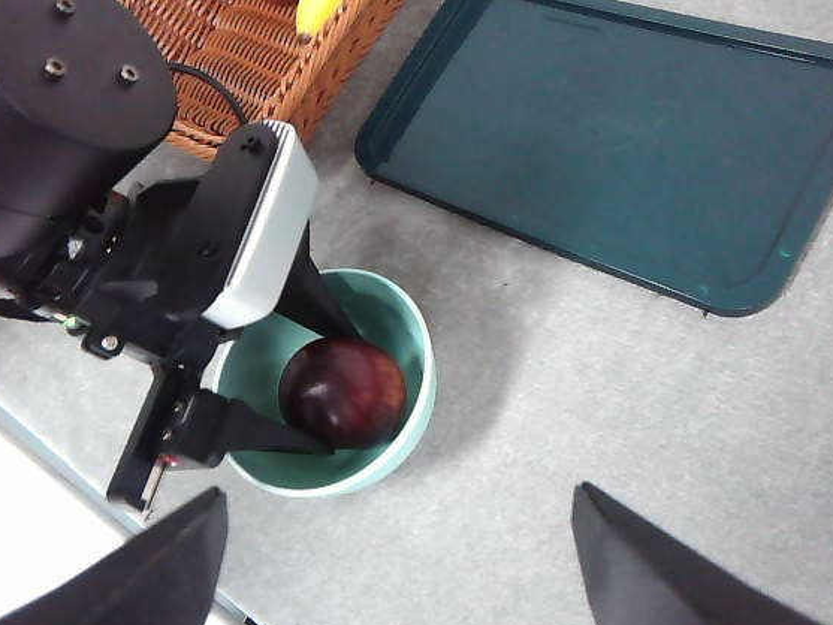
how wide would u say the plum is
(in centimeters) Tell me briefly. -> The plum: about 6.2 cm.
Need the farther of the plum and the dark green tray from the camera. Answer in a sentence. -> The dark green tray is more distant.
